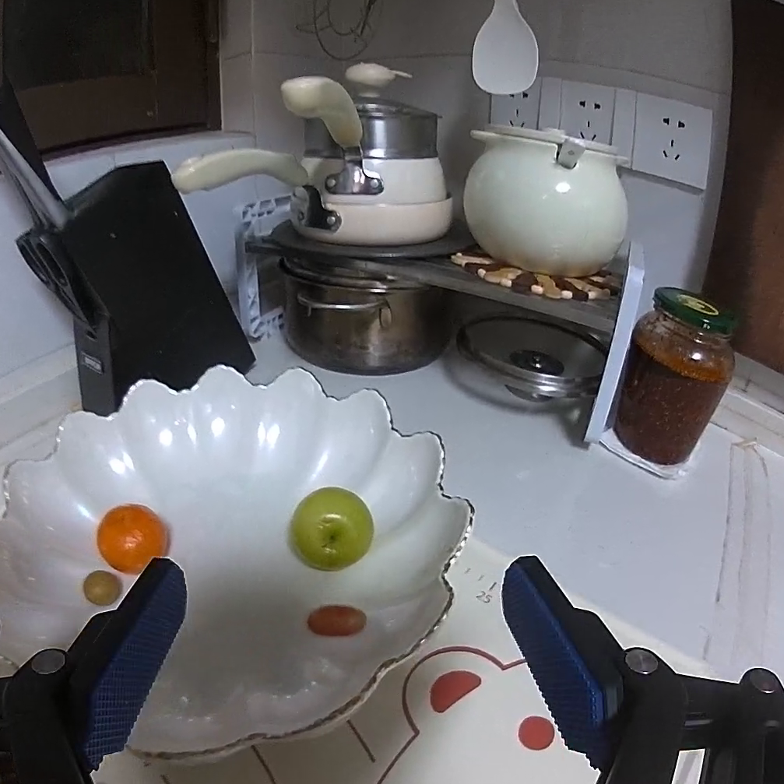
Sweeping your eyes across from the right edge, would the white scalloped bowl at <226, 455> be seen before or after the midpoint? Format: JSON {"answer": "after"}
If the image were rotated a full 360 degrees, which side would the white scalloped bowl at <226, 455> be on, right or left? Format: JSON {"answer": "left"}
